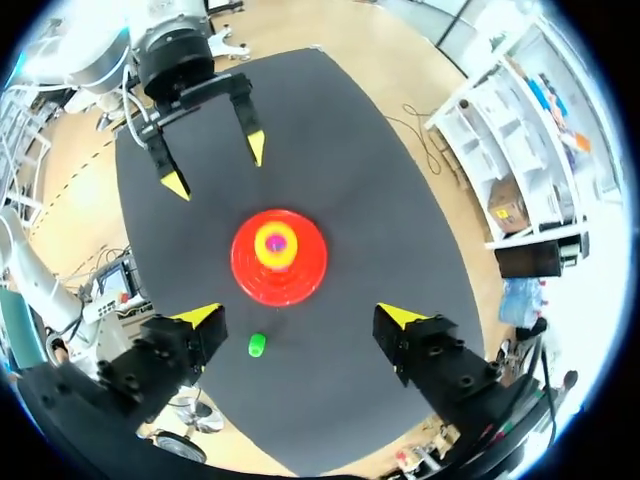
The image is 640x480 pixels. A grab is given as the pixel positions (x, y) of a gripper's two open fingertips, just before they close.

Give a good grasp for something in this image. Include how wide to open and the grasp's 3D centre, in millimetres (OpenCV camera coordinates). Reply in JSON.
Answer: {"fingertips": [[245, 338], [269, 347]], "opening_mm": 45, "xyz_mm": [-86, 189, 323]}

